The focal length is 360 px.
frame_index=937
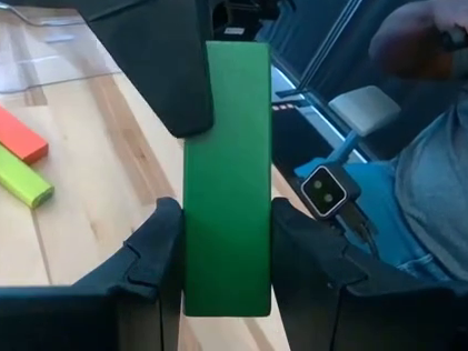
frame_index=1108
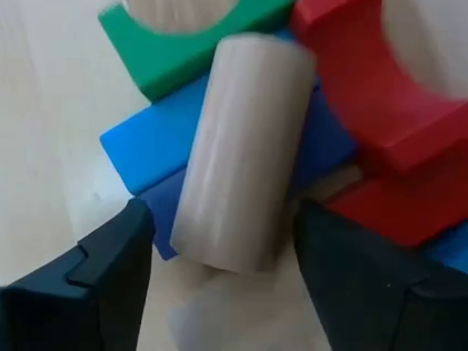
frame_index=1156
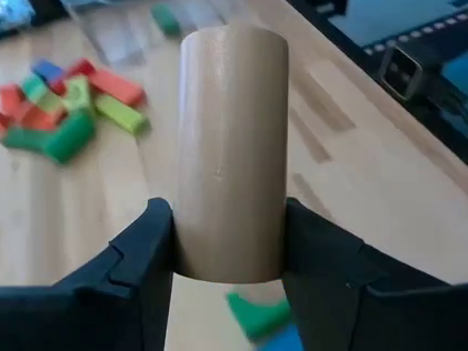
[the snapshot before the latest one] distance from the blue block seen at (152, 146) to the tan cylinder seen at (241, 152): 1.5 in
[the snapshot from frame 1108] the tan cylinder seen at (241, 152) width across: 1.1 in
